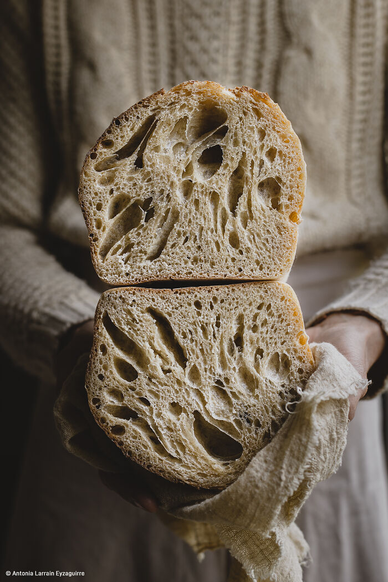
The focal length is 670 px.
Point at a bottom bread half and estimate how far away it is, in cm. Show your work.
Location: (196, 376)
Opposite edges: (91, 409), (306, 341)
Apparent size = √((306 − 91)² + (409 − 341)²) = 225 px
Physical size ≈ 12.9 cm
Depth = focal length × physical size ÷ apparent size = 670 × 12.9 ÷ 225 = 38.4 cm
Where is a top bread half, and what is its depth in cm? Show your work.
Location: (194, 187)
Opposite edges: (86, 220), (302, 158)
Apparent size = √((302 − 86)² + (220 − 158)²) = 225 px
Physical size ≈ 12.7 cm
Depth = focal length × physical size ÷ apparent size = 670 × 12.7 ÷ 225 = 37.8 cm
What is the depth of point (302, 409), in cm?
35.9
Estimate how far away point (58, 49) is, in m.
0.55
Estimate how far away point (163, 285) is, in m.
0.39
